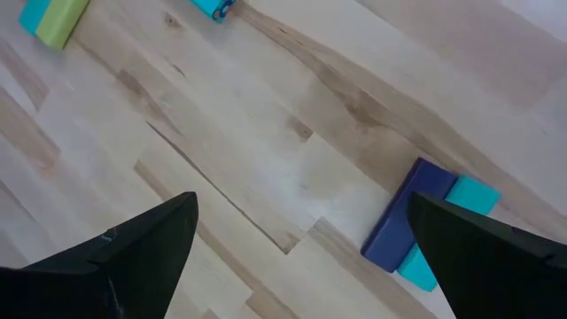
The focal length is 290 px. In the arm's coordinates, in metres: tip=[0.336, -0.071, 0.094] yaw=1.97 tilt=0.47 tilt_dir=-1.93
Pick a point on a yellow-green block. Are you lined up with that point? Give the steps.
Yellow-green block: at (56, 25)
Going straight down, the gripper lands at: (347, 177)
Offset right in the image ≈ -0.261 m
Offset up in the image ≈ 0.135 m
Image right, in the arm's axes = (cos(yaw), sin(yaw)) = (cos(1.97), sin(1.97)) = (-0.389, 0.921)
Image up, in the arm's axes = (-sin(yaw), cos(yaw)) = (-0.921, -0.389)
Move = offset right · image right + offset up · image up = -0.261 · (-0.389, 0.921) + 0.135 · (-0.921, -0.389) = (-0.023, -0.293) m
Target = tip + move = (0.336, -0.071) + (-0.023, -0.293) = (0.313, -0.364) m
Length of the move = √((-0.023)² + (-0.293)²) = 0.294 m
Lined up (within 0.02 m)? 0.294 ≥ 0.02, so no
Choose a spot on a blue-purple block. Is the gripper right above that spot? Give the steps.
Blue-purple block: at (391, 242)
Going straight down, the gripper lands at: (347, 177)
Offset right in the image ≈ 0.030 m
Offset up in the image ≈ -0.040 m
Image right, in the arm's axes = (cos(yaw), sin(yaw)) = (cos(1.97), sin(1.97)) = (-0.389, 0.921)
Image up, in the arm's axes = (-sin(yaw), cos(yaw)) = (-0.921, -0.389)
Move = offset right · image right + offset up · image up = 0.030 · (-0.389, 0.921) + (-0.040) · (-0.921, -0.389) = (0.025, 0.043) m
Target = tip + move = (0.336, -0.071) + (0.025, 0.043) = (0.361, -0.028) m
Length of the move = √(0.025² + 0.043²) = 0.050 m
Lined up (within 0.02 m)? 0.050 ≥ 0.02, so no
